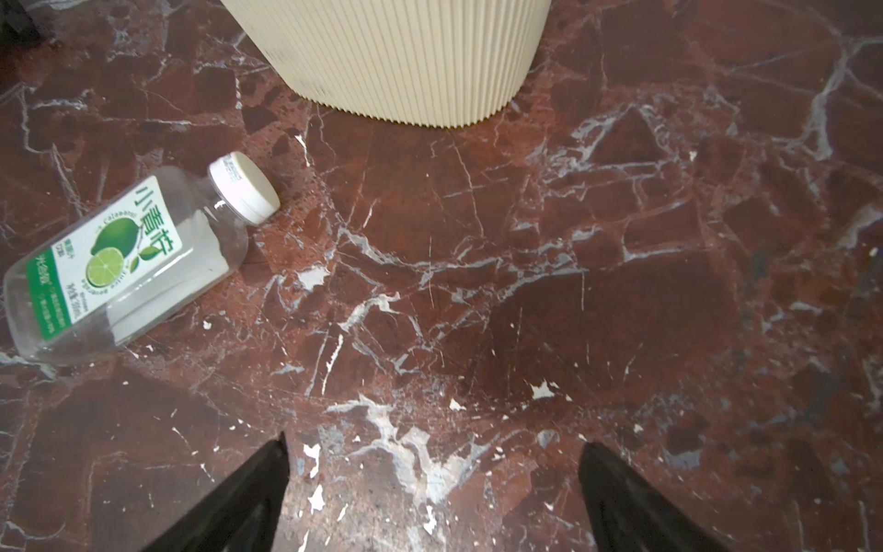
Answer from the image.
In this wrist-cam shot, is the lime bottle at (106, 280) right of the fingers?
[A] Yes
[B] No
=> [B]
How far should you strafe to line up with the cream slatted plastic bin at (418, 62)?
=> Left by 0.3 cm
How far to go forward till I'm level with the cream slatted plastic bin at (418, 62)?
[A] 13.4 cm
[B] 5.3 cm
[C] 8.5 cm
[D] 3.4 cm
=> [A]
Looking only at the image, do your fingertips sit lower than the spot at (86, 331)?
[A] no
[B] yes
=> [B]
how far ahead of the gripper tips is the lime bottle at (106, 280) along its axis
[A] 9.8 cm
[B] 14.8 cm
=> [A]
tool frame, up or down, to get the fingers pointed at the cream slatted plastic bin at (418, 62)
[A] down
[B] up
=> [B]
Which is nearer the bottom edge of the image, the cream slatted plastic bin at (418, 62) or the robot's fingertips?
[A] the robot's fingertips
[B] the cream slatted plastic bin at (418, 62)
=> [A]
